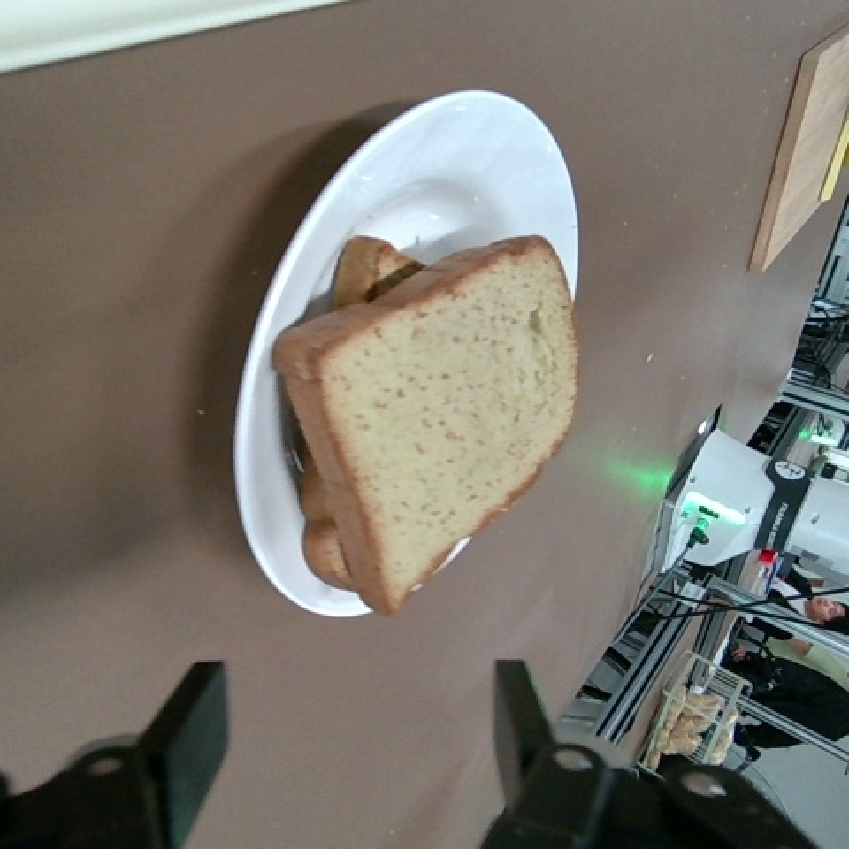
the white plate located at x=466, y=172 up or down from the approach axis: up
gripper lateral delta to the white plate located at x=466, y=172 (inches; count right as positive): 1.4
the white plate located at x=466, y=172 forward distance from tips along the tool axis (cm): 12.5
